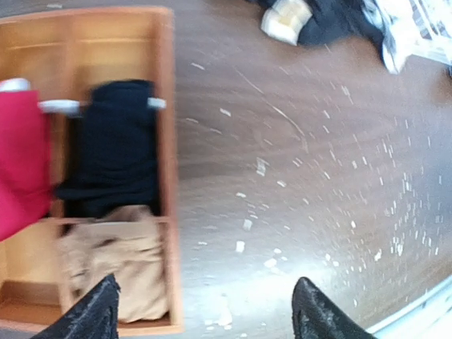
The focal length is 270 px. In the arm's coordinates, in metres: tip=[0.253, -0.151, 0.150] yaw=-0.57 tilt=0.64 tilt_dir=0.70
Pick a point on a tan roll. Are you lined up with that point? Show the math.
Tan roll: at (119, 259)
Where the gripper would land, going straight down: (179, 249)
Error right in the picture ~ -0.043 m
Error up in the picture ~ -0.006 m
Picture right, in the arm's axes = (cos(yaw), sin(yaw)) = (cos(-0.57), sin(-0.57)) = (0.842, -0.540)
Picture up, in the arm's axes = (-sin(yaw), cos(yaw)) = (0.540, 0.842)
Move = error right * picture right + error up * picture up = -0.043 * (0.842, -0.540) + (-0.006) * (0.540, 0.842) = (-0.039, 0.018) m
Goal = tip + move = (0.253, -0.151) + (-0.039, 0.018) = (0.214, -0.133) m
Length of the move = sqrt((-0.039)**2 + 0.018**2) = 0.043 m
Lined up (within 0.02 m)? 0.043 >= 0.02, so no
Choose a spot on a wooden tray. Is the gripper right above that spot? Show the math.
Wooden tray: at (167, 115)
Where the gripper would land, going straight down: (179, 249)
Error right in the picture ~ -0.010 m
Error up in the picture ~ 0.098 m
Picture right, in the arm's axes = (cos(yaw), sin(yaw)) = (cos(-0.57), sin(-0.57)) = (0.842, -0.540)
Picture up, in the arm's axes = (-sin(yaw), cos(yaw)) = (0.540, 0.842)
Move = error right * picture right + error up * picture up = -0.010 * (0.842, -0.540) + 0.098 * (0.540, 0.842) = (0.045, 0.088) m
Goal = tip + move = (0.253, -0.151) + (0.045, 0.088) = (0.298, -0.063) m
Length of the move = sqrt(0.045**2 + 0.088**2) = 0.099 m
Lined up (within 0.02 m)? 0.099 >= 0.02, so no
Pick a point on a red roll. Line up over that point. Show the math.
Red roll: at (12, 163)
Where the gripper would land, going straight down: (179, 249)
Error right in the picture ~ -0.121 m
Error up in the picture ~ 0.057 m
Picture right, in the arm's axes = (cos(yaw), sin(yaw)) = (cos(-0.57), sin(-0.57)) = (0.842, -0.540)
Picture up, in the arm's axes = (-sin(yaw), cos(yaw)) = (0.540, 0.842)
Move = error right * picture right + error up * picture up = -0.121 * (0.842, -0.540) + 0.057 * (0.540, 0.842) = (-0.071, 0.113) m
Goal = tip + move = (0.253, -0.151) + (-0.071, 0.113) = (0.182, -0.038) m
Length of the move = sqrt((-0.071)**2 + 0.113**2) = 0.133 m
Already lined up (within 0.02 m)? 0.133 >= 0.02, so no
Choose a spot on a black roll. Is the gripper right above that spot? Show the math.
Black roll: at (119, 147)
Where the gripper would land, going straight down: (179, 249)
Error right in the picture ~ -0.043 m
Error up in the picture ~ 0.071 m
Picture right, in the arm's axes = (cos(yaw), sin(yaw)) = (cos(-0.57), sin(-0.57)) = (0.842, -0.540)
Picture up, in the arm's axes = (-sin(yaw), cos(yaw)) = (0.540, 0.842)
Move = error right * picture right + error up * picture up = -0.043 * (0.842, -0.540) + 0.071 * (0.540, 0.842) = (0.002, 0.083) m
Goal = tip + move = (0.253, -0.151) + (0.002, 0.083) = (0.255, -0.068) m
Length of the move = sqrt(0.002**2 + 0.083**2) = 0.083 m
Lined up (within 0.02 m)? 0.083 >= 0.02, so no
